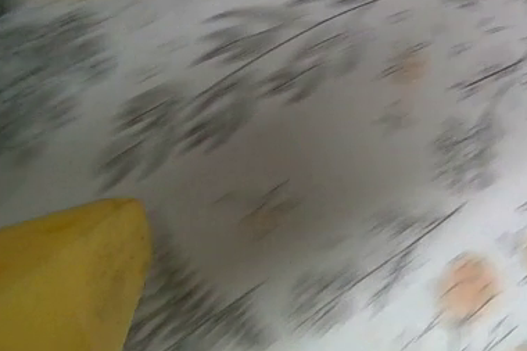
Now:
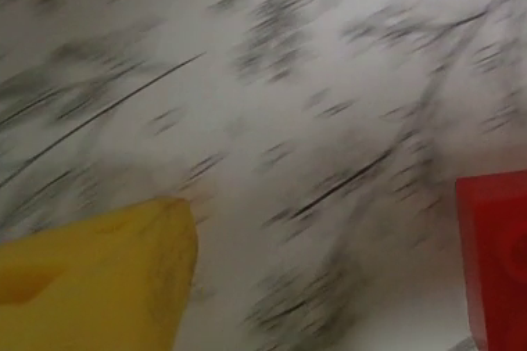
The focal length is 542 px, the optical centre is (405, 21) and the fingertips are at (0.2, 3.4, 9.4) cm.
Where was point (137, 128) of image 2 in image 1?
[384, 17]
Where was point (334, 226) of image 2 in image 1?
[487, 97]
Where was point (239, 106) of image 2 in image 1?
[441, 17]
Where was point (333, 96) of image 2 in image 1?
[494, 22]
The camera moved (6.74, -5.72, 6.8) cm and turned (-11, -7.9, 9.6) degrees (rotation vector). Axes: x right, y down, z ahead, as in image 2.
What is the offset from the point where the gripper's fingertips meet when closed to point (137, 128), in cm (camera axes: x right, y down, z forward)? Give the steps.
In image 1: (384, 17)
Lens distortion: small
With the camera's turn undone = (384, 17) rotated by (11, 7.9, -9.6) degrees = (450, -91)
Parallax in x = 450 - 137 = 313 px
Pixels from centre = 450 - 405 = 45 px
Depth = (focal length * move right - pixels from centre * move ahead) / parallax = (542 * 6.74 - 45 * 6.8) / 313 = (3653.08 - 306) / 313 = 3347.08 / 313 = 10.7 cm
Right of the camera = (x - centre x) * depth / focal length = (137 - 405) * 10.7 / 542 = -5.3 cm
Down from the camera = (y - centre y) * depth / focal length = (128 - 21) * 10.7 / 542 = 2.1 cm
From the fingertips = (right, down, depth) - fingertips = (-5.3, 2.1, 10.7) - (0.2, 3.4, 9.4) = (-5.5, -1.3, 1.3) cm
Is that point where the fingertips would close? no
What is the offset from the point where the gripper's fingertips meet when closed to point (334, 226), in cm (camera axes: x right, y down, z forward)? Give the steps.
In image 1: (487, 97)
Lens distortion: small
With the camera's turn undone = (487, 97) rotated by (11, 7.9, -9.6) degrees = (568, -28)
Parallax in y = -28 - 226 = -254 px
Pixels from centre = -28 - 21 = -49 px
Depth = (focal length * move down - pixels from centre * move ahead) / parallax = (542 * (-5.72) - (-49) * 6.8) / (-254) = (-3100.24 - (-333.2)) / (-254) = -2767.04 / (-254) = 10.9 cm
Right of the camera = (x - centre x) * depth / focal length = (334 - 405) * 10.9 / 542 = -1.4 cm
Down from the camera = (y - centre y) * depth / focal length = (226 - 21) * 10.9 / 542 = 4.1 cm
From the fingertips = (right, down, depth) - fingertips = (-1.4, 4.1, 10.9) - (0.2, 3.4, 9.4) = (-1.6, 0.7, 1.5) cm
Is that point where the fingertips would close? maybe
